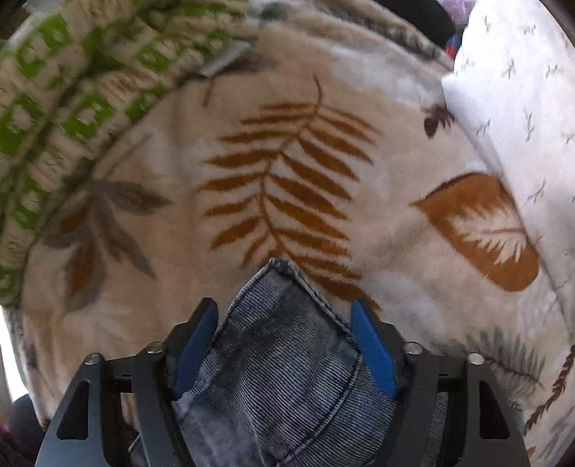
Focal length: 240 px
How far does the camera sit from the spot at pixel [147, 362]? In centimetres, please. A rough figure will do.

6 cm, roughly.

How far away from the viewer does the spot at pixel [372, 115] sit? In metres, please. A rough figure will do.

It's 0.16 m away.

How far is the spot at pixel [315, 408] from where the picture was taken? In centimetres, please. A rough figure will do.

Depth: 10 cm.

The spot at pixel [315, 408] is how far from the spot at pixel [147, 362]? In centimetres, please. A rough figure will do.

Straight line: 9 cm.

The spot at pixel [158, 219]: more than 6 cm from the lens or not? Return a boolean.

true

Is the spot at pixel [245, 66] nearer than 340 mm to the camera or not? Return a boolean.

true

